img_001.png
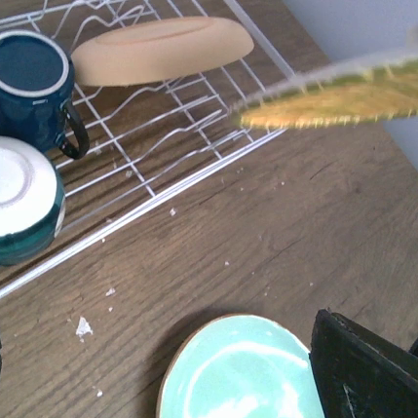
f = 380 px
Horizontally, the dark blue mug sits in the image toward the left.
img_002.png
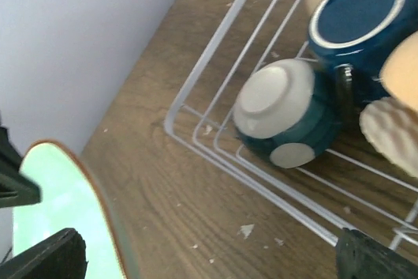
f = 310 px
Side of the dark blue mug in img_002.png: right.
